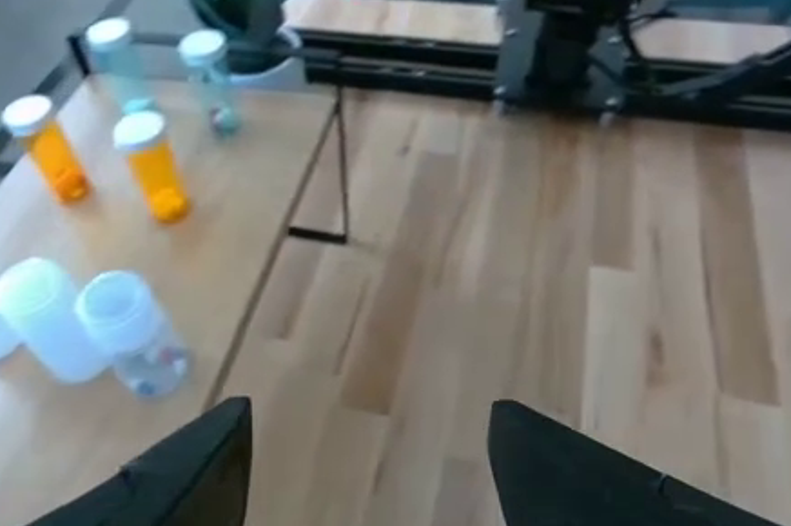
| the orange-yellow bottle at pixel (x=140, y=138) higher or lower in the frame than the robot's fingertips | higher |
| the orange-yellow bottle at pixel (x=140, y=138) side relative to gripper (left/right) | left |
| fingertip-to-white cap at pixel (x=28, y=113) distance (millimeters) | 309 |
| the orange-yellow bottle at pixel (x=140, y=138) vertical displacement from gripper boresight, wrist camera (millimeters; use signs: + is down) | -43 |
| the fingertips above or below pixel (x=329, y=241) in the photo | below |
